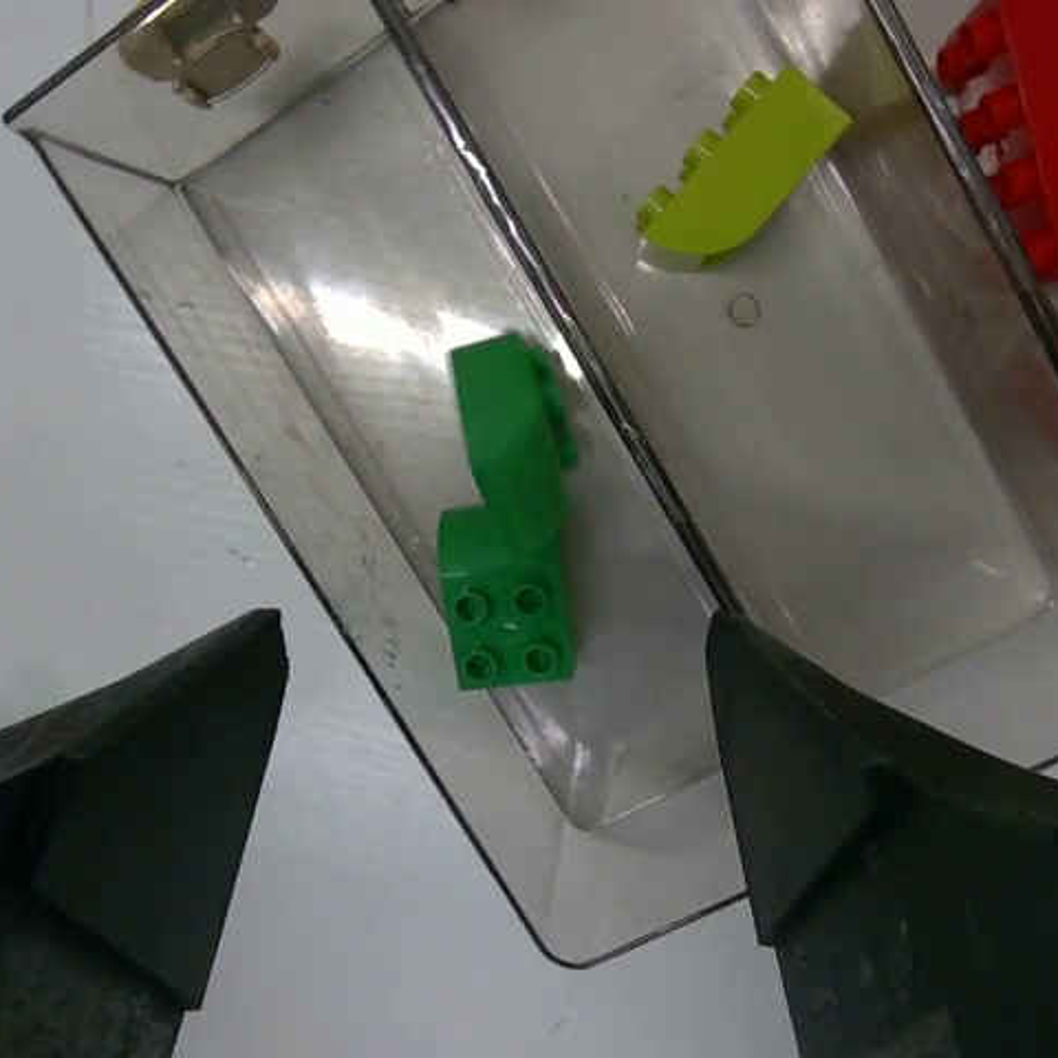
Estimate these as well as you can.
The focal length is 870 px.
How far back from the lens is the lone lime brick at (739, 162), in centimetres? No need to be exact. Use a full sentence. Relative to the camera, the lone lime brick at (739, 162) sits at a depth of 19 centimetres.
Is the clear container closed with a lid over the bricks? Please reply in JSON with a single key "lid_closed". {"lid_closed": false}
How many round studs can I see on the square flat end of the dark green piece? There are four round studs on it.
Need the lone lime brick at (739, 162)'s length. Give it in centimetres. No need to be exact. Use a full sentence. From one end to the other, the lone lime brick at (739, 162) is roughly 5 centimetres.
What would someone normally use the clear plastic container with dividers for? It is normally used for storing and sorting small items in separate compartments.
In this image, is the lone lime brick at (739, 162) narrower than 4.6 centimetres? Yes or no? yes
